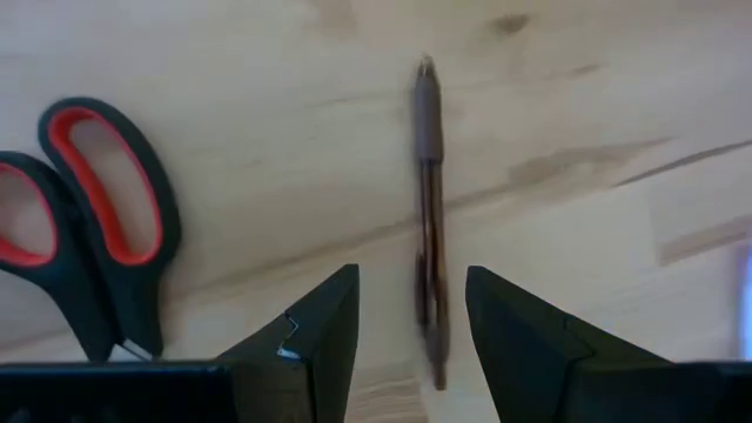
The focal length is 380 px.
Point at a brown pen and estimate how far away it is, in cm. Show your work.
Location: (431, 301)
Opposite edges: (424, 56), (435, 385)
Apparent span = √((435 − 424)² + (385 − 56)²) = 329 px
True span ≈ 14.5 cm
Depth = focal length × true span / apparent span = 380 × 14.5 / 329 = 16.7 cm
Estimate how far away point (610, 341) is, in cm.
6.3
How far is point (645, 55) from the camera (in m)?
0.176
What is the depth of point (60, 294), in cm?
14.1
